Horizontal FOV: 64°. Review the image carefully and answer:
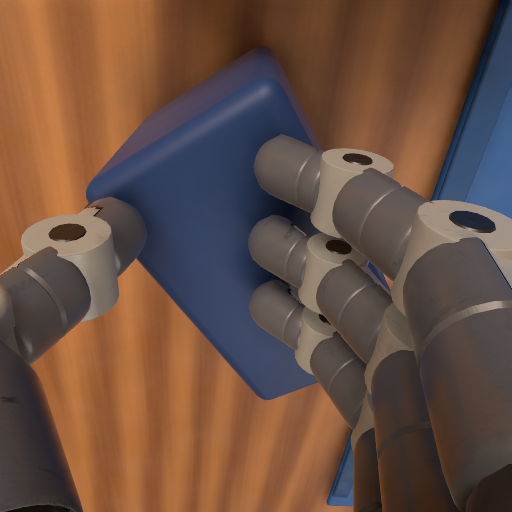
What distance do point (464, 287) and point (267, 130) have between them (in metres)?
0.10

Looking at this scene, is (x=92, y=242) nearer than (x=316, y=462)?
Yes

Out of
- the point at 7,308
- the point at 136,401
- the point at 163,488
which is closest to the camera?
the point at 7,308

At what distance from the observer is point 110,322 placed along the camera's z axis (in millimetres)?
341

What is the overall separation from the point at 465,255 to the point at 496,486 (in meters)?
0.04

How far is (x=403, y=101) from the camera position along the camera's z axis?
246mm

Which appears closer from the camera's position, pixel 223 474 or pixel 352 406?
pixel 352 406

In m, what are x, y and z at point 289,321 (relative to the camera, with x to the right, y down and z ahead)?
(0.013, 0.025, 0.157)

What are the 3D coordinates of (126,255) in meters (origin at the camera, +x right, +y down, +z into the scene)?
(-0.044, 0.000, 0.141)

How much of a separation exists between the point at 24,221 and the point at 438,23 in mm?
289

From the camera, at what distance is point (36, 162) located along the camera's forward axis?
267 mm

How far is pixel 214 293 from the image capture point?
0.609 ft

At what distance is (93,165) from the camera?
0.879 ft

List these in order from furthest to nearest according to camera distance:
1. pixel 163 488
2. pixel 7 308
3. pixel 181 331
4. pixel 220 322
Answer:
1. pixel 163 488
2. pixel 181 331
3. pixel 220 322
4. pixel 7 308

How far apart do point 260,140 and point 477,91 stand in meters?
0.16

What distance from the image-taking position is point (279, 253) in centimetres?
14.4

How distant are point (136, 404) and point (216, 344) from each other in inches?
9.39

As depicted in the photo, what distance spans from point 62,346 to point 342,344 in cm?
29.5

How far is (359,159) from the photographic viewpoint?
12.1 cm

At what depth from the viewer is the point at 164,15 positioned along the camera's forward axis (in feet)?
0.73

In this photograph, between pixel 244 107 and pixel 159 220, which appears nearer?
pixel 244 107

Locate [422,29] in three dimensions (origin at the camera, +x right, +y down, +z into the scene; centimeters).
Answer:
(9.1, -12.4, 22.6)

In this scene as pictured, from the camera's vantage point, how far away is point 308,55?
0.763 feet
